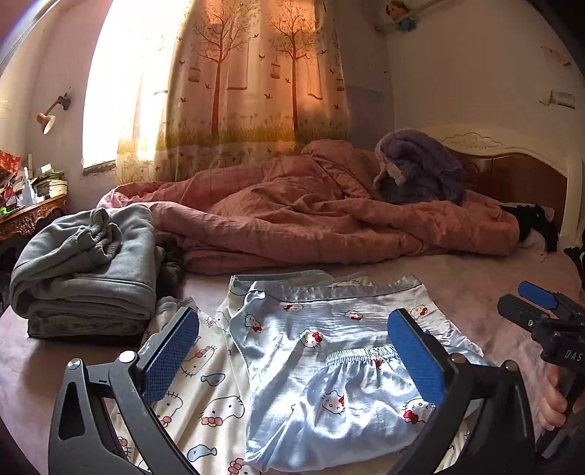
Which is further into the scene, the point at (368, 268) or the point at (264, 106)?
the point at (264, 106)

Judging from the image, how far is the point at (333, 57) from the point at (239, 272)? Round it.
~158 centimetres

camera to the point at (405, 125) distance pls
Round it.
~141 centimetres

